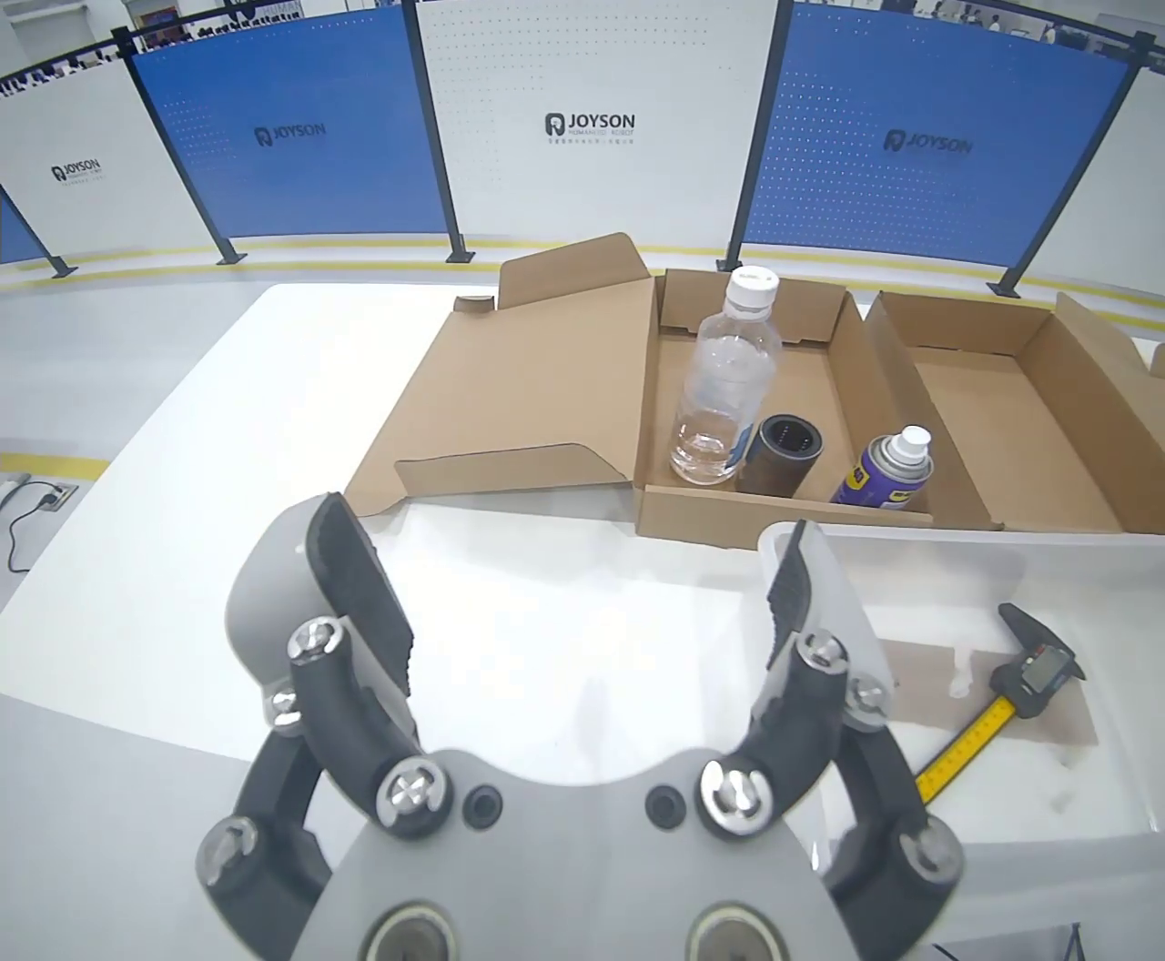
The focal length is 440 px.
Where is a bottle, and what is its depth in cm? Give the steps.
Pixel: (724, 381)
Edge pixels: (689, 366), (769, 387)
Span in the image = √((769 − 689)² + (387 − 366)²) = 83 px
Real span ≈ 5.9 cm
Depth = focal length × real span ÷ span in the image = 440 × 5.9 ÷ 83 = 31.3 cm
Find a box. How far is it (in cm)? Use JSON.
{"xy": [710, 520], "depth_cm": 33.8}
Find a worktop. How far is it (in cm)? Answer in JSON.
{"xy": [227, 436], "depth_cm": 45.8}
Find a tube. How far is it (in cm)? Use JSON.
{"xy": [786, 450], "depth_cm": 33.2}
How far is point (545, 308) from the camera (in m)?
0.524
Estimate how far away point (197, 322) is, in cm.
219.1
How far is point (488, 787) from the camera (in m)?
0.061
